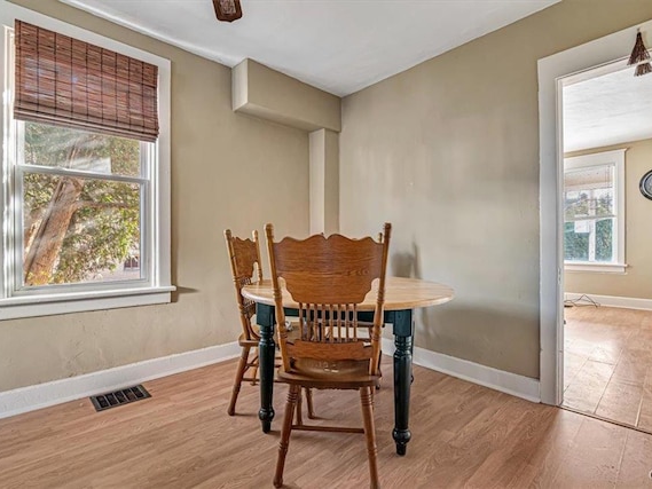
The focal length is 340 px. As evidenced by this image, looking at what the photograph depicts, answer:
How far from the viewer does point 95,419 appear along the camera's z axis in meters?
1.93

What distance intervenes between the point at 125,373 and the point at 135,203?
48.2 inches

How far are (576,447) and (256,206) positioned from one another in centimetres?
274

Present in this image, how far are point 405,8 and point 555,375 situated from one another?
2.50 m

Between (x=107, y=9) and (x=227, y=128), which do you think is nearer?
(x=107, y=9)

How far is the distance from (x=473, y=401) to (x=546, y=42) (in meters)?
2.34

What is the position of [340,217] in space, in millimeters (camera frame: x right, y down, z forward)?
(156, -291, 3609)

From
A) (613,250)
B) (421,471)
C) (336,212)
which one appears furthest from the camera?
(613,250)

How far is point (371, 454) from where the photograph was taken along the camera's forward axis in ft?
4.53

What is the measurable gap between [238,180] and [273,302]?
183 cm

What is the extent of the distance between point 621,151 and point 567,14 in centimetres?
431

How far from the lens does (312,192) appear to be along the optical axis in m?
3.59

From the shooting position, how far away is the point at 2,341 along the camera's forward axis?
6.44 ft

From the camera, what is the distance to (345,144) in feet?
11.6

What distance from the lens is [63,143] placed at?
7.25 ft

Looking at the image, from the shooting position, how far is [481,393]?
2.30 meters

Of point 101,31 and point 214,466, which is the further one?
point 101,31

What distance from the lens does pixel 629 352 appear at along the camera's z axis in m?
3.09

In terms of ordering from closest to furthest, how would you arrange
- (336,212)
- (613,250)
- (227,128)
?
(227,128), (336,212), (613,250)

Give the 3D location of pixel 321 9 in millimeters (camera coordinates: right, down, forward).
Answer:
(-31, -1520, 2207)

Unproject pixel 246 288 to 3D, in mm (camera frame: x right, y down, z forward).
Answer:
(-447, 246, 1920)

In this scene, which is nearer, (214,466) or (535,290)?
(214,466)

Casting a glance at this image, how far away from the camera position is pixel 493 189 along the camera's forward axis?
96.9 inches
